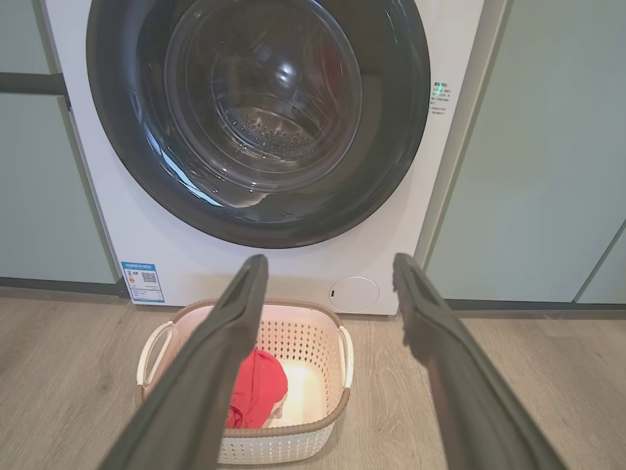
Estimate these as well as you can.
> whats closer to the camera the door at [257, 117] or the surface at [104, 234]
The door at [257, 117]
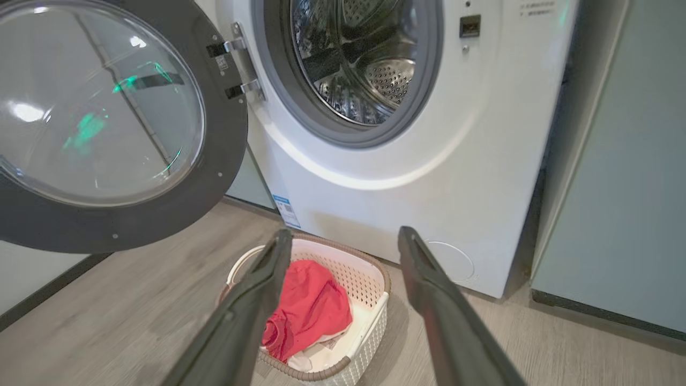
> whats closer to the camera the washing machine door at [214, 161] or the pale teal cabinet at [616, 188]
The pale teal cabinet
